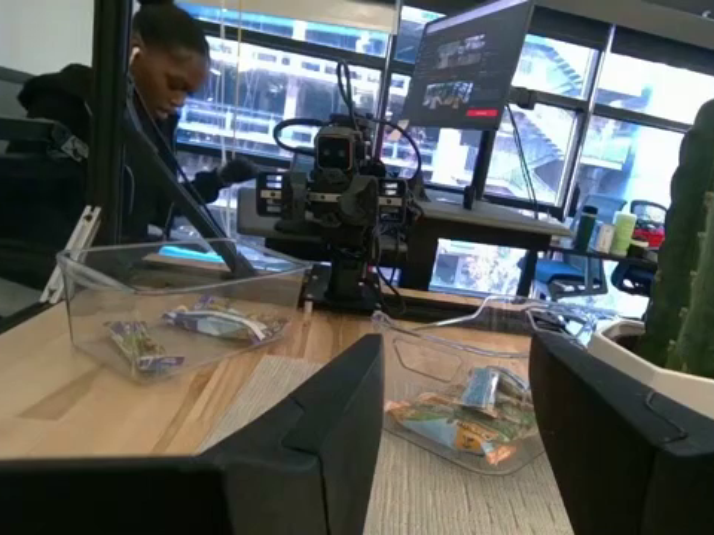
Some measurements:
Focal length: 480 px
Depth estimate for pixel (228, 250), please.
748 mm
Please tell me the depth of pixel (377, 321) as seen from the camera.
744 mm
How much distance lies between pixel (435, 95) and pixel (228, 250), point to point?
925 mm
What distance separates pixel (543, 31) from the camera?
3315 mm
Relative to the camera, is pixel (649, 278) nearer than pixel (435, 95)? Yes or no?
no
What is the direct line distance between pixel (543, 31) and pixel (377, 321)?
3380 mm
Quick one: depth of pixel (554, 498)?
390 mm
